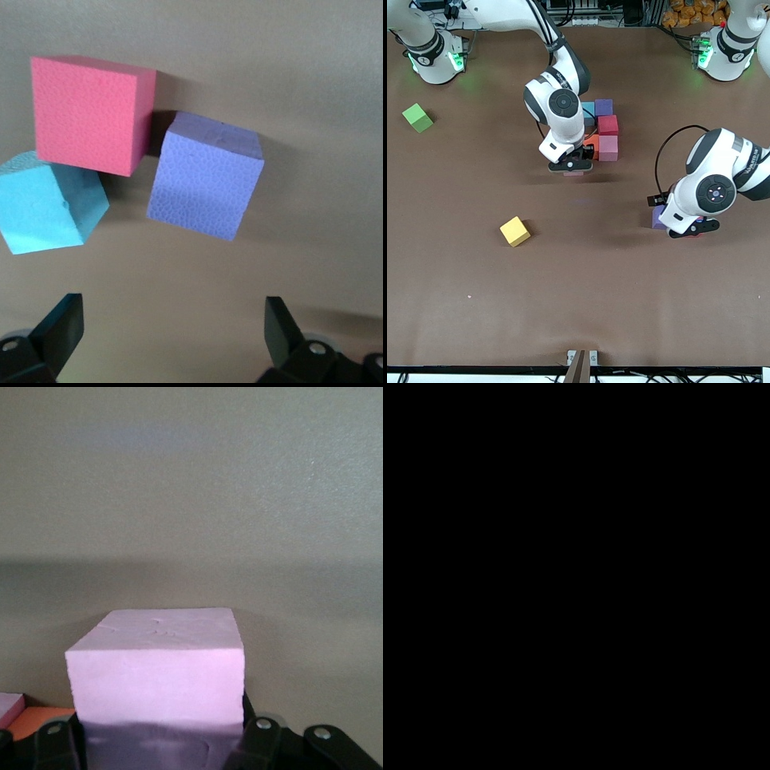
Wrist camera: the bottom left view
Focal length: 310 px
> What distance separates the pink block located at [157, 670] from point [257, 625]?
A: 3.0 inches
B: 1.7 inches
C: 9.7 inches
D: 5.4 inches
A
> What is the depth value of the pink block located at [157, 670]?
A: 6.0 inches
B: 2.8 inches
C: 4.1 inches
C
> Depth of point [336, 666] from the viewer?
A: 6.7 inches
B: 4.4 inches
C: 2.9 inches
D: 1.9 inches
A
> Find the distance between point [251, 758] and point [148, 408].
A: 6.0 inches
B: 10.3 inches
A
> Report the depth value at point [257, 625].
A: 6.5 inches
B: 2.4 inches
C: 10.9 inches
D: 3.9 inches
A
